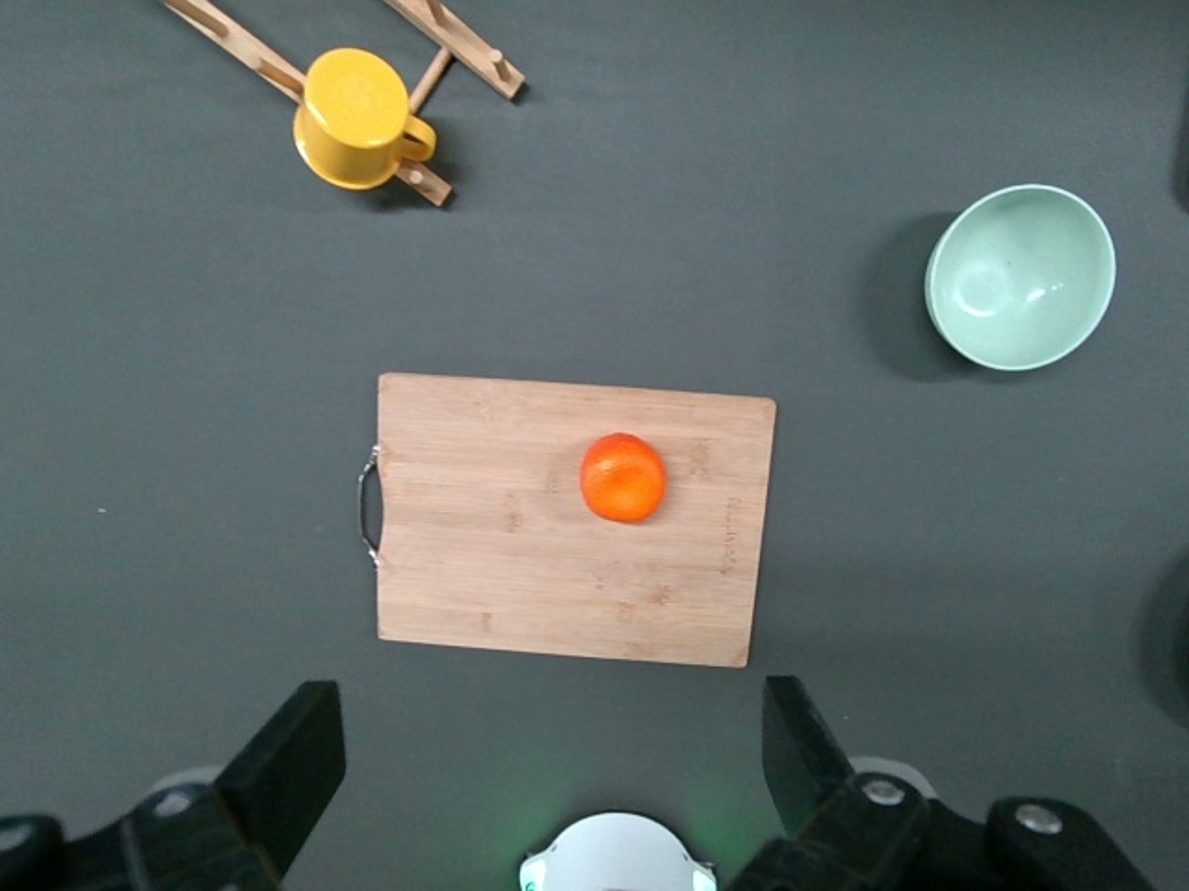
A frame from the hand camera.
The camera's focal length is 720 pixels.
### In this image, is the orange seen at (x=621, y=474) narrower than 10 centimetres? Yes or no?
Yes

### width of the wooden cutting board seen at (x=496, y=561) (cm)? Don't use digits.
Thirty-two centimetres

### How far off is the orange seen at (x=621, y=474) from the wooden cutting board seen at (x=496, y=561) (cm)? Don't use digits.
Fifteen centimetres

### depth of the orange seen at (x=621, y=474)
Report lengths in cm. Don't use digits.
Fifty-four centimetres

